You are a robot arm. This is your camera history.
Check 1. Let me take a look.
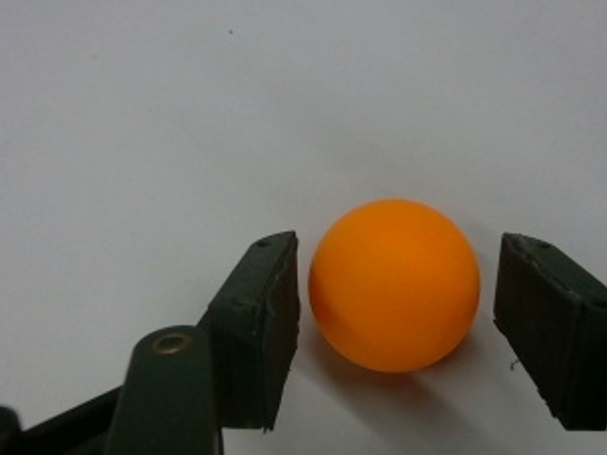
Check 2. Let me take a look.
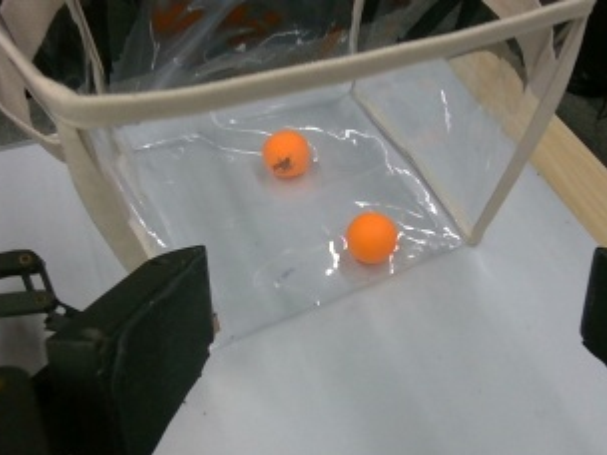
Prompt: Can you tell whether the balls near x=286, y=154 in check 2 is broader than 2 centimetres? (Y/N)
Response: Y

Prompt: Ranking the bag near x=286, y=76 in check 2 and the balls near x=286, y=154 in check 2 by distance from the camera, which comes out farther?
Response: the balls

